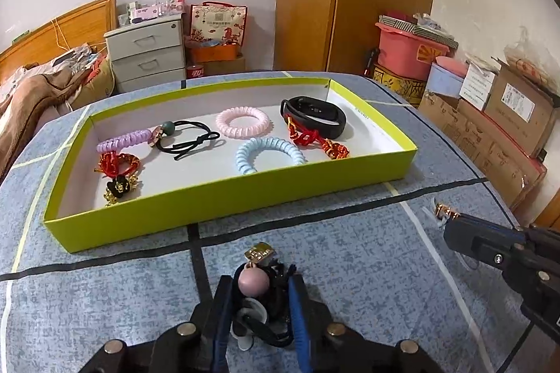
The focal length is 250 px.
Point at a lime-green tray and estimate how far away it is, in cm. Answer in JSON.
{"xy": [224, 201], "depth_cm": 14.0}
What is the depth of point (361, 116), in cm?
22.1
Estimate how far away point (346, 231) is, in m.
0.150
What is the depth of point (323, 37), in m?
0.802
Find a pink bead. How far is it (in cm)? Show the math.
Pixel: (252, 284)
Edges: (239, 274), (267, 290)
Size in pixels = sqrt((267 - 239)^2 + (290 - 274)^2) = 32 px
Actual size ≈ 1.5 cm
Distance = focal length * actual size / size in pixels = 250 * 1.5 / 32 = 11.7 cm
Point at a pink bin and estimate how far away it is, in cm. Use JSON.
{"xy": [407, 51], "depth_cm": 66.5}
